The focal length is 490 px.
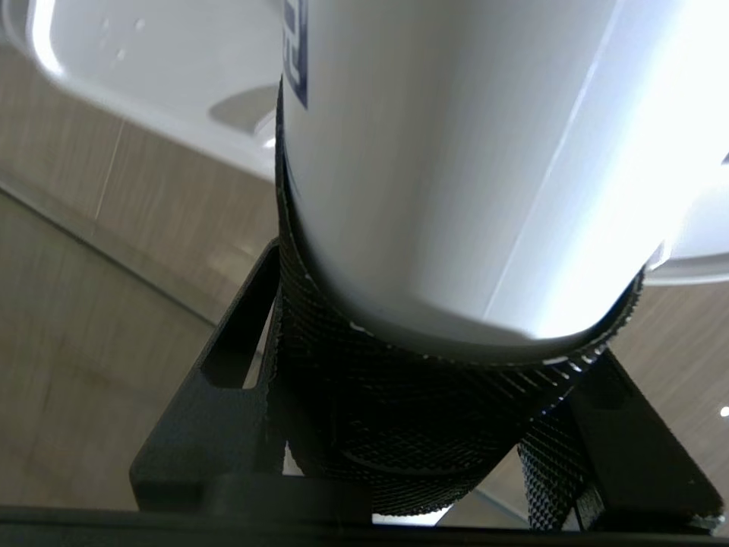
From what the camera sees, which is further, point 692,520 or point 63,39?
point 63,39

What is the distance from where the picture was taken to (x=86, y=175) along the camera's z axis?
64.1cm

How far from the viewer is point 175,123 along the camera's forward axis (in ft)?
0.904

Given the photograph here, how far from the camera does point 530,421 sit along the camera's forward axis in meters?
0.077

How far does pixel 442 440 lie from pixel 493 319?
27 mm

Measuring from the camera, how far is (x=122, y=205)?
2.116 ft

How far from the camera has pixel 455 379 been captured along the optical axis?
0.064m

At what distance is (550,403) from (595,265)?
0.026 m

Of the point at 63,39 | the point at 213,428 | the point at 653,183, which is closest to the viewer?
the point at 653,183

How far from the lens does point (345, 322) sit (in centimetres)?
6.4

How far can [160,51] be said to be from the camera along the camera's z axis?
261mm

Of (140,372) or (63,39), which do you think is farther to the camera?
(140,372)

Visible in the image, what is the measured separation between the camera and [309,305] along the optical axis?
0.068 m

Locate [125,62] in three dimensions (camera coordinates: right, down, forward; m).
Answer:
(-0.133, -0.117, 0.265)

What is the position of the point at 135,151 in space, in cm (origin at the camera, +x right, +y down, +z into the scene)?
(-29.6, -15.7, 61.6)

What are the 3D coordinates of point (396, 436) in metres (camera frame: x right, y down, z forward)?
(0.005, 0.025, 0.076)

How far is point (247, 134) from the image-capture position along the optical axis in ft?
0.889

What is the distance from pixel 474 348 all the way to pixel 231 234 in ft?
1.983

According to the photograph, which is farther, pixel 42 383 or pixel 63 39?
pixel 42 383

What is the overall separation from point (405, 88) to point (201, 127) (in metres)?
0.258

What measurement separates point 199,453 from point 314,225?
35 mm

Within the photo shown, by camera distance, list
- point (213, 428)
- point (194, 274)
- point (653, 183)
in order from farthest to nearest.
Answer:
point (194, 274) → point (213, 428) → point (653, 183)

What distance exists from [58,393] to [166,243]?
0.359 meters
